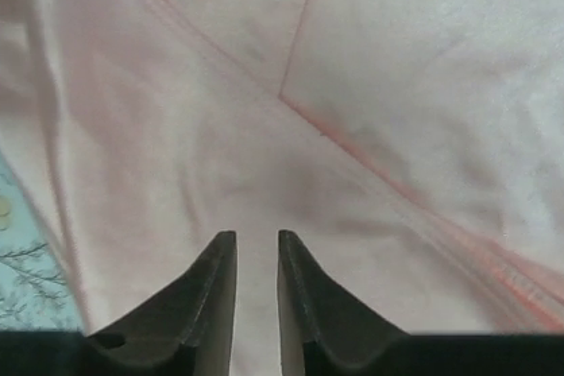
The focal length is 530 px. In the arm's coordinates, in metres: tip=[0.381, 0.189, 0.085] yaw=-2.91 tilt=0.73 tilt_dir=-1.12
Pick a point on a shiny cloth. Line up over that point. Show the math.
Shiny cloth: at (409, 57)
Spot straight below the gripper: (290, 194)
Error right in the picture ~ 0.045 m
Error up in the picture ~ 0.054 m
Picture right, in the arm's axes = (cos(yaw), sin(yaw)) = (cos(-2.91), sin(-2.91)) = (-0.973, -0.230)
Picture up, in the arm's axes = (-sin(yaw), cos(yaw)) = (0.230, -0.973)
Move = error right * picture right + error up * picture up = 0.045 * (-0.973, -0.230) + 0.054 * (0.230, -0.973) = (-0.031, -0.063) m
Goal = tip + move = (0.381, 0.189) + (-0.031, -0.063) = (0.350, 0.126) m
Length of the move = sqrt((-0.031)**2 + (-0.063)**2) = 0.070 m
Lined up before the move (within 0.02 m)? 0.070 >= 0.02, so no
